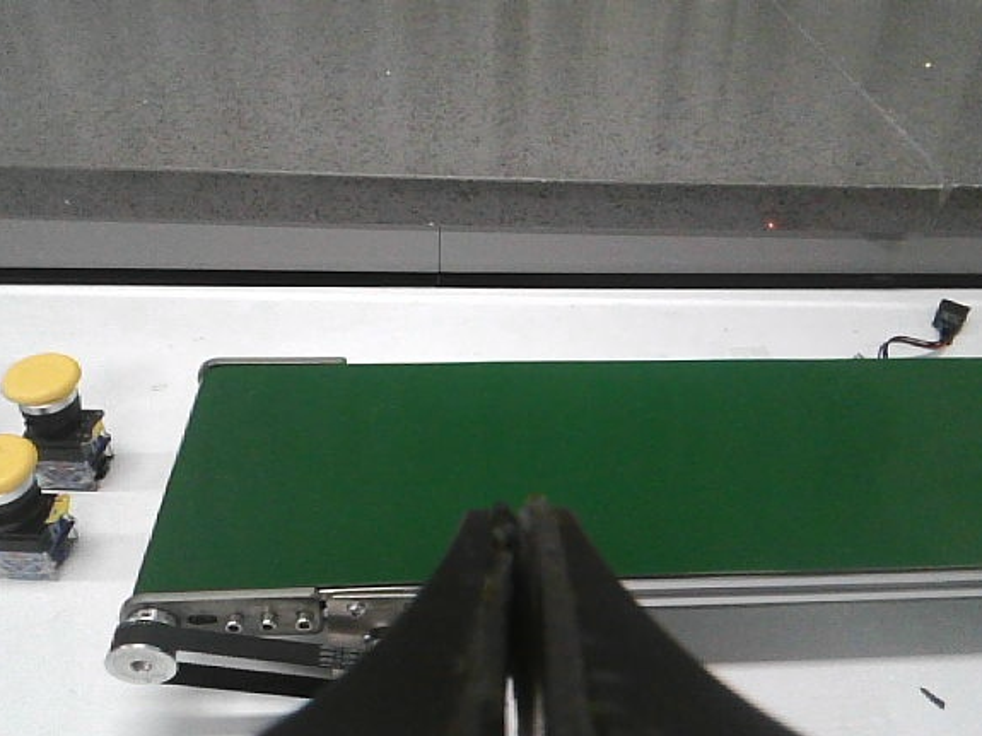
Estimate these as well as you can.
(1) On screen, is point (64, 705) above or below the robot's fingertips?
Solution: below
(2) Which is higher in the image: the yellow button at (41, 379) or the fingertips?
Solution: the yellow button at (41, 379)
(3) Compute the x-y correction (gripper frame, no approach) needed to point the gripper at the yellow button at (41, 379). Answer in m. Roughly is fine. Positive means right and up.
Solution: -0.24, -0.08
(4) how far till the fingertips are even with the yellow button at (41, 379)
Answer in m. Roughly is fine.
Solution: 0.32
